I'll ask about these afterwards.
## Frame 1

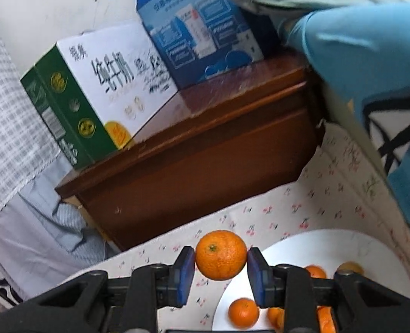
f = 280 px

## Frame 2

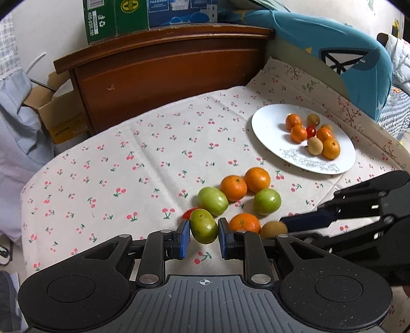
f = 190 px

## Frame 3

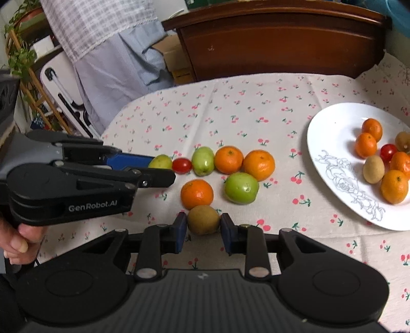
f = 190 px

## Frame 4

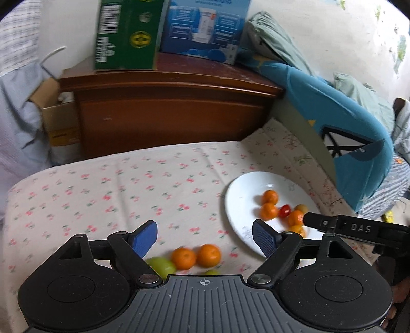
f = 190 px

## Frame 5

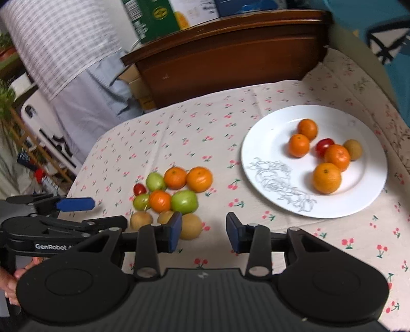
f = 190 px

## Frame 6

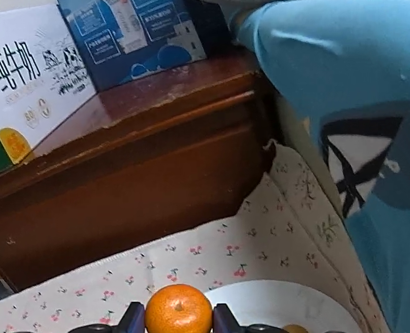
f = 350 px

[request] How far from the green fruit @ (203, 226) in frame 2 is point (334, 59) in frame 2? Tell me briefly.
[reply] Around 390 millimetres, point to point.
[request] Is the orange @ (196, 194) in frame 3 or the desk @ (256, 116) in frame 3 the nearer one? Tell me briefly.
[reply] I'd say the orange.
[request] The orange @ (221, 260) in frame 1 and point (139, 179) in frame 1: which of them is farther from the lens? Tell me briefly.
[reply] Point (139, 179) in frame 1 is deeper.
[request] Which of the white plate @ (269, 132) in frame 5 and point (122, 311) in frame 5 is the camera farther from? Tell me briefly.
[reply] It would be the white plate @ (269, 132) in frame 5.
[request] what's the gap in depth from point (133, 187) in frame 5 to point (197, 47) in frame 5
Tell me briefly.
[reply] The gap is 77 millimetres.
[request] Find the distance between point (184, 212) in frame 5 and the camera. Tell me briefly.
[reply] About 212 millimetres from the camera.
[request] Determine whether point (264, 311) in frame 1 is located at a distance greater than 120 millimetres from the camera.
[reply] yes
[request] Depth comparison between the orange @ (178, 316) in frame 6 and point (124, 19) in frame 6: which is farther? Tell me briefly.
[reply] Looks like point (124, 19) in frame 6.
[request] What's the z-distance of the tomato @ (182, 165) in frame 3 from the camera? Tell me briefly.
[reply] That's 221 millimetres.
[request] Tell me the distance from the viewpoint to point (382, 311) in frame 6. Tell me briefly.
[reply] Close to 167 millimetres.
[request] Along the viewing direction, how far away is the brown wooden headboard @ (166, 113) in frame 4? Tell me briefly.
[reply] Maybe 374 millimetres.
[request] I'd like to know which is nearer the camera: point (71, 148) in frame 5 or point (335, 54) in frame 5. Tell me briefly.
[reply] Point (335, 54) in frame 5, it seems.
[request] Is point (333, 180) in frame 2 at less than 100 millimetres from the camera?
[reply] no
